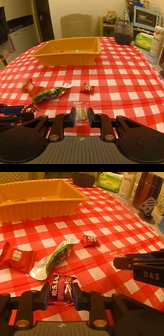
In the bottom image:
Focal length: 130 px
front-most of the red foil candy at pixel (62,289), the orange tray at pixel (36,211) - the red foil candy
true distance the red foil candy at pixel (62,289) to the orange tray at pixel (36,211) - 0.245 m
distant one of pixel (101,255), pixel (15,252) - pixel (101,255)
